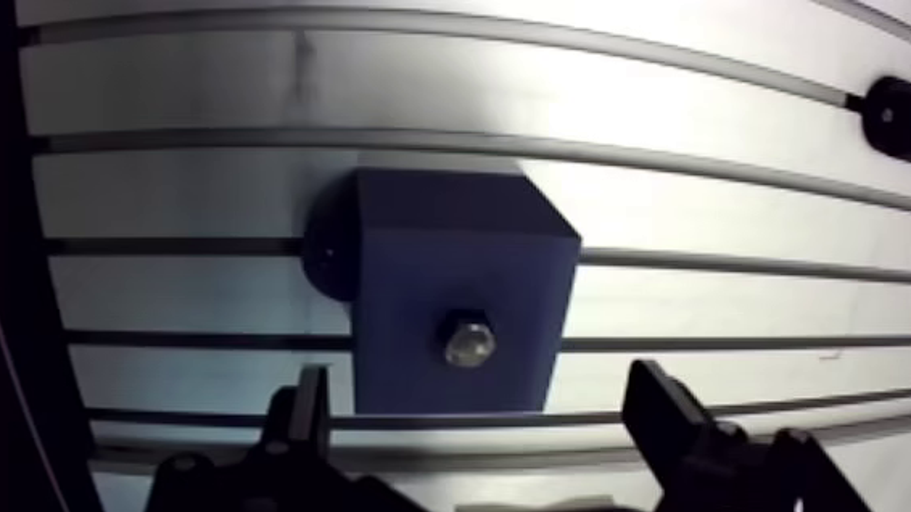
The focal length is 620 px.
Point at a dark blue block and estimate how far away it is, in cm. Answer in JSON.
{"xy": [470, 245], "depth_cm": 20.1}
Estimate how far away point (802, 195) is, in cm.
26.8
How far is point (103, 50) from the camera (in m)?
0.224
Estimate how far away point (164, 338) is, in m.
0.299
